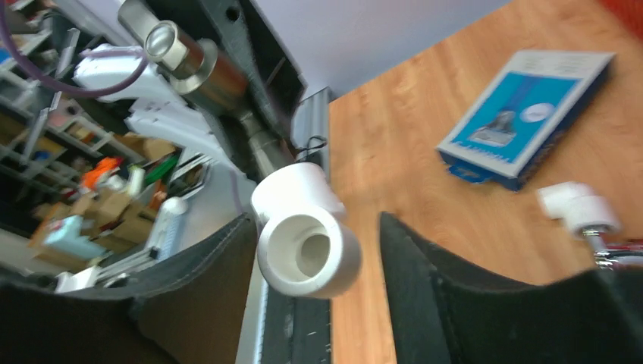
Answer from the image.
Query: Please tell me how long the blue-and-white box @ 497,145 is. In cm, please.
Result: Roughly 20.9 centimetres at its longest.
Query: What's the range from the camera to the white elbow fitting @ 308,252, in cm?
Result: 14.3 centimetres from the camera.
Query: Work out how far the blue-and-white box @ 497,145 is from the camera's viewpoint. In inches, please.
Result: That's 15.5 inches.
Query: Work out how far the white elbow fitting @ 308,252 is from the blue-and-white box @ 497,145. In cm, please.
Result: Looks like 34.4 centimetres.
